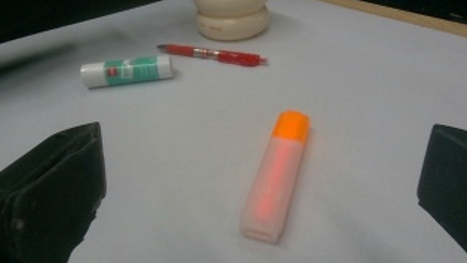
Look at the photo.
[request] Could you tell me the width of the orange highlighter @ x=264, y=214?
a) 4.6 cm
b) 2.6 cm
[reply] b) 2.6 cm
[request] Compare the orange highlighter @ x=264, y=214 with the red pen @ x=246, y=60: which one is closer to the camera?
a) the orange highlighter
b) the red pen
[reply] a) the orange highlighter
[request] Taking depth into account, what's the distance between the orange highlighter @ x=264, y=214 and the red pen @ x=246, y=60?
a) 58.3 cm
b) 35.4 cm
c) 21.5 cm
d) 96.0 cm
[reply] c) 21.5 cm
